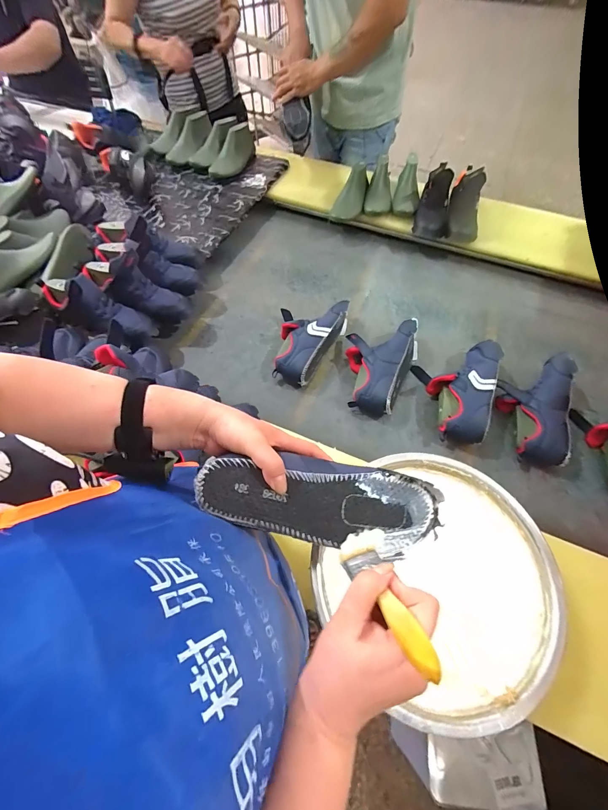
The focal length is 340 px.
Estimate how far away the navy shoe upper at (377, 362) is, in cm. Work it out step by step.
Opposite edges: (415, 319), (349, 407)
Actual size across the line of sight: about 25.6 cm
Apparent size = sqrt((415 - 349)^2 + (407 - 319)^2) = 110 px
Depth = focal length * actual size / apparent size = 340 * 25.6 / 110 = 79.1 cm
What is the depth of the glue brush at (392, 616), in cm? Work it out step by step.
Opposite edges: (365, 530), (433, 683)
Actual size across the line of sight: about 13.7 cm
Apparent size = sqrt((433 - 365)^2 + (683 - 530)^2) = 167 px
Depth = focal length * actual size / apparent size = 340 * 13.7 / 167 = 27.9 cm
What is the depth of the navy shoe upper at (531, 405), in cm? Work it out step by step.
Opposite edges: (554, 355), (554, 467)
Actual size across the line of sight: about 24.2 cm
Apparent size = 467 - 355 = 112 px
Depth = focal length * actual size / apparent size = 340 * 24.2 / 112 = 73.5 cm
